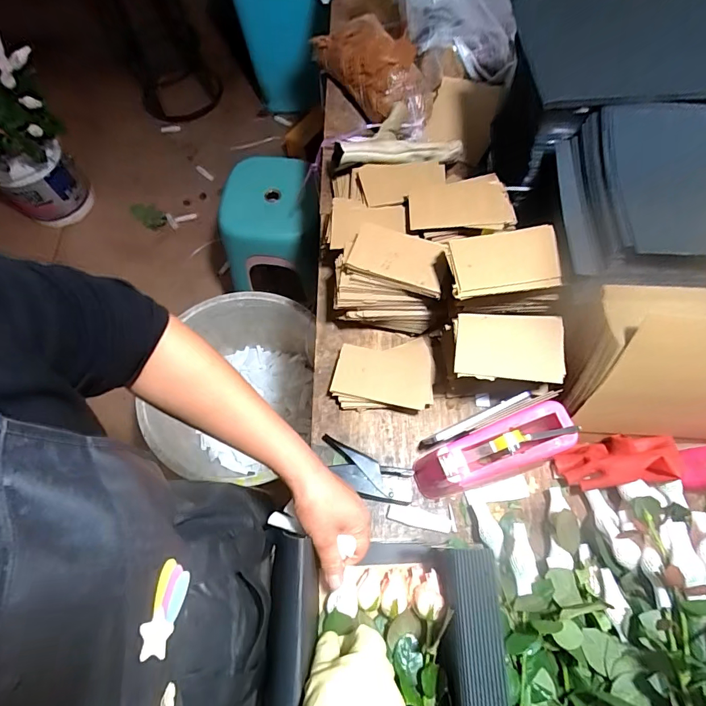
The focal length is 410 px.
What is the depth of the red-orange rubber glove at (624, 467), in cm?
58.1
